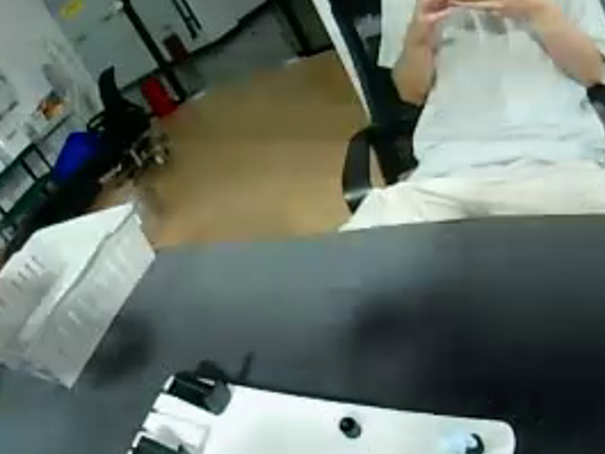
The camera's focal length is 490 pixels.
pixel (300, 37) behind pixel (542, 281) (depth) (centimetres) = 364
